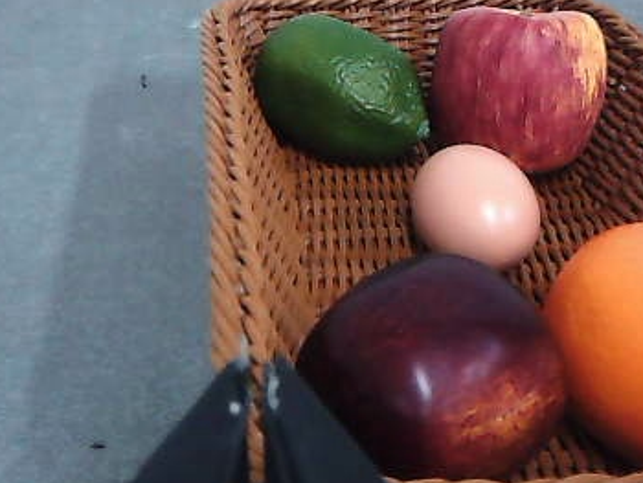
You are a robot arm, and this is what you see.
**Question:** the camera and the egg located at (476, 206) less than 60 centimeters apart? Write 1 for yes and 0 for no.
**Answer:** 1

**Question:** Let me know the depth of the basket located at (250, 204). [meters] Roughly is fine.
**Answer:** 0.25 meters

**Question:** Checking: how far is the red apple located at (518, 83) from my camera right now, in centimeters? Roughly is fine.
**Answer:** 33 centimeters

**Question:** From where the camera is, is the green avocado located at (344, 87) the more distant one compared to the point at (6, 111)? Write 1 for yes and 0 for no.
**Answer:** 0

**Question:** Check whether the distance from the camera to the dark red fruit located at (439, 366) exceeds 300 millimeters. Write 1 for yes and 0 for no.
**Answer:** 0

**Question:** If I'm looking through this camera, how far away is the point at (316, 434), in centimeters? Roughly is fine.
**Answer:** 10 centimeters

